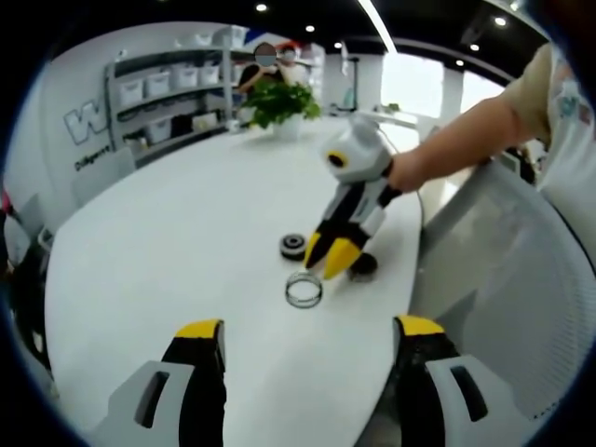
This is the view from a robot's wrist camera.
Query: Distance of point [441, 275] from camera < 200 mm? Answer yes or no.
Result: No.
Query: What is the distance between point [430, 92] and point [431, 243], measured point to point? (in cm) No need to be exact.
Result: ~500 cm
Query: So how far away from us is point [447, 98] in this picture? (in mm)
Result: 2930 mm or so.
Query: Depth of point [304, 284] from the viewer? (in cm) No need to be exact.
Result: The camera is 24 cm from point [304, 284].
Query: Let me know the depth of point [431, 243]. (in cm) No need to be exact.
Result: 31 cm from the camera.
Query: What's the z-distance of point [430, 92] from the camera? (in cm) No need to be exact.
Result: About 307 cm from the camera.
